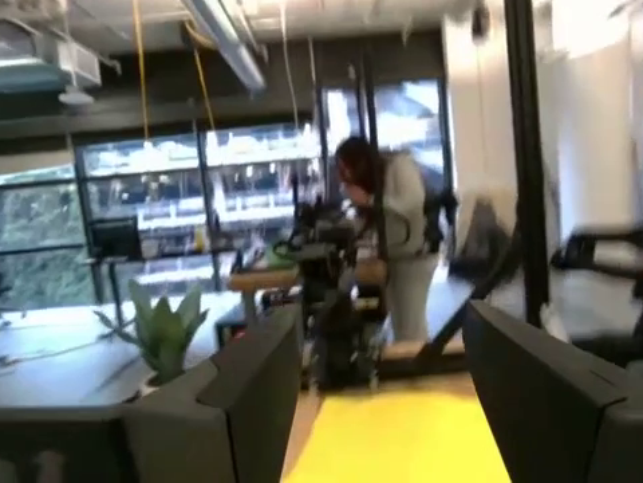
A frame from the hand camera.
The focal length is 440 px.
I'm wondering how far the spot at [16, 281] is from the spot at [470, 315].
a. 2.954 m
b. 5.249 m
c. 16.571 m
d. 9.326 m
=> b
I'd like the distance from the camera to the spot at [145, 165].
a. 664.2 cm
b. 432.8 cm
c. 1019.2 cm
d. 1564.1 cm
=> b
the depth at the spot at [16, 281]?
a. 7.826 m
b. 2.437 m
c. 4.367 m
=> c
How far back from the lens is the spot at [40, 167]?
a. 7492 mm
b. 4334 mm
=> b
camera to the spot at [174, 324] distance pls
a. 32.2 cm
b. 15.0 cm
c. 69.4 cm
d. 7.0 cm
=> c
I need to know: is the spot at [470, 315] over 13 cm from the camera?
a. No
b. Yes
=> a
